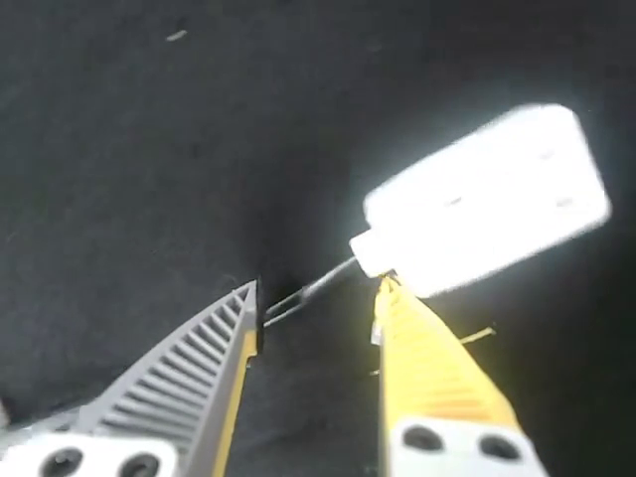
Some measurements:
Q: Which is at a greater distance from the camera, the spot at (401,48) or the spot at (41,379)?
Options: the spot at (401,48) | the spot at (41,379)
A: the spot at (41,379)
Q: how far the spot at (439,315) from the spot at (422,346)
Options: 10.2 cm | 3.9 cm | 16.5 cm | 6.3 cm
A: 3.9 cm
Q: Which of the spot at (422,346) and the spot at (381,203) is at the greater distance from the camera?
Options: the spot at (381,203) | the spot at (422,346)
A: the spot at (381,203)
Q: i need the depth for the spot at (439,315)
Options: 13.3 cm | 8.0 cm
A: 13.3 cm
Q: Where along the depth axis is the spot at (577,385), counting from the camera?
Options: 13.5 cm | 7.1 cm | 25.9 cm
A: 13.5 cm
